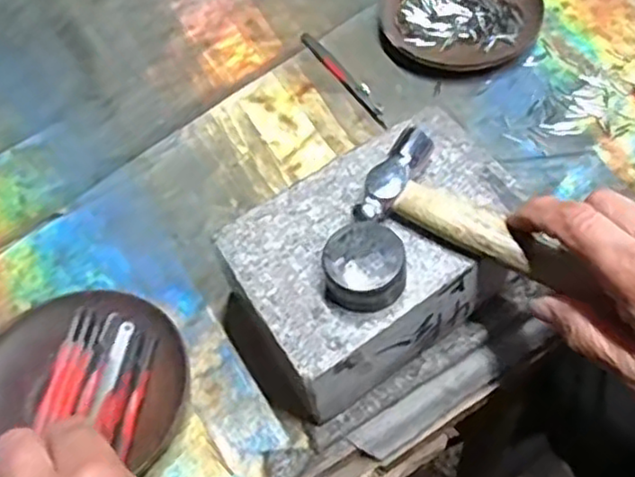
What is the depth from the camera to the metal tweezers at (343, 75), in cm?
48.3
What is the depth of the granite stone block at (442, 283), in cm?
36.9
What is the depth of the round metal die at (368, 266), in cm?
32.3
